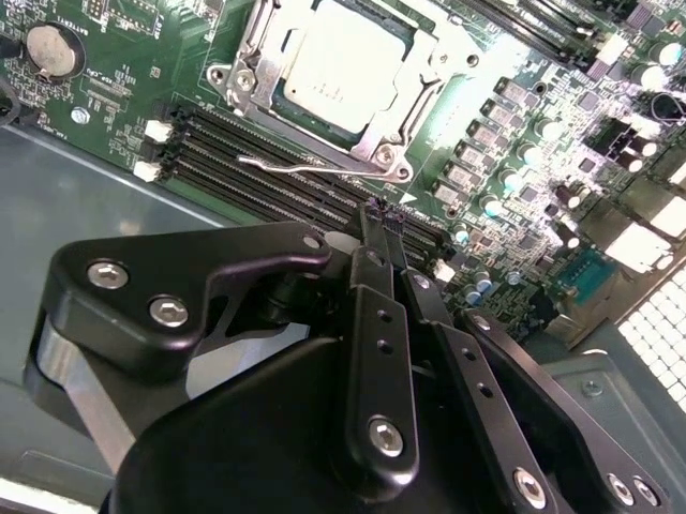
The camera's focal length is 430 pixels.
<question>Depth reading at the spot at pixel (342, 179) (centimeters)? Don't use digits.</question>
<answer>Twenty-one centimetres.</answer>
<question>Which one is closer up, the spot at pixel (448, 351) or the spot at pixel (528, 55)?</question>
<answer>The spot at pixel (448, 351).</answer>
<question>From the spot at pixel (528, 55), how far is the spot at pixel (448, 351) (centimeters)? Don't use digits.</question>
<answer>Fourteen centimetres.</answer>
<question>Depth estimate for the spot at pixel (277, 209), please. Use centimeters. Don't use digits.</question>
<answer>Twenty-one centimetres.</answer>
